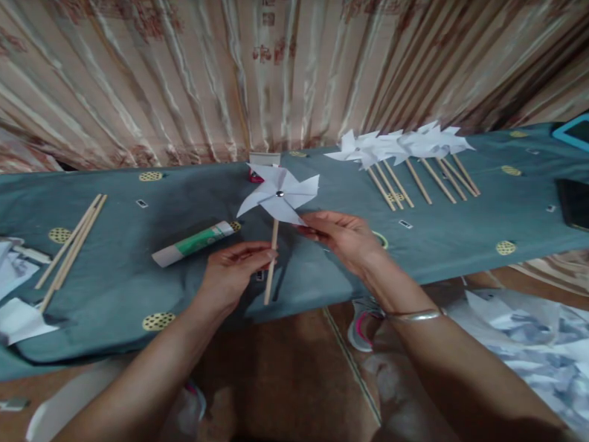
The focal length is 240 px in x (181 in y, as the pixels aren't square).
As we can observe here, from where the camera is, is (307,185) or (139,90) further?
(139,90)

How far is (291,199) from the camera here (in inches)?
12.07

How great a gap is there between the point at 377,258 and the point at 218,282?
175mm

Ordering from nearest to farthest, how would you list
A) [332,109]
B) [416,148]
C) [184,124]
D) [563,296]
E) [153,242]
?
[153,242] < [416,148] < [184,124] < [332,109] < [563,296]

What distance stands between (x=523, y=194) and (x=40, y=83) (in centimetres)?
108.5

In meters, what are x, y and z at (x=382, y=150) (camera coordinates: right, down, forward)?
(0.169, -0.184, 0.476)

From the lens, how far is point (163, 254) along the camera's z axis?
1.019ft

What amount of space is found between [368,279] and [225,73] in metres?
0.659

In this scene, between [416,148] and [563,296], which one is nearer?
[416,148]

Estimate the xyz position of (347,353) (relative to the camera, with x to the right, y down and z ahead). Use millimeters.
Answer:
(141, 478, 691)

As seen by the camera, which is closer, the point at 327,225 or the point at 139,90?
the point at 327,225

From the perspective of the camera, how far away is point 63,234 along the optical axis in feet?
1.086

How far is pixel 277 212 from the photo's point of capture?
29.7 centimetres

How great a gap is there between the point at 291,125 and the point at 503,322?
30.89 inches

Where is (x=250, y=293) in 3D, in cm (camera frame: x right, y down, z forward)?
(-6.4, 13.6, 33.9)

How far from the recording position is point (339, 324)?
2.385 ft

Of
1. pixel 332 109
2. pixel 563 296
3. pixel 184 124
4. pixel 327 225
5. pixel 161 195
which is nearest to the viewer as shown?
pixel 327 225

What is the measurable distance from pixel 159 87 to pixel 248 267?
643 millimetres

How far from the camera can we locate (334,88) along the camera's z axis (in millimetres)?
676

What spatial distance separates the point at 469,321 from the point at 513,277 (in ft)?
2.293

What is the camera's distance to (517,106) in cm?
97.6

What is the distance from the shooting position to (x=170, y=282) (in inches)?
12.51

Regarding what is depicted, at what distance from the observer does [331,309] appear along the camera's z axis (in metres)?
0.765
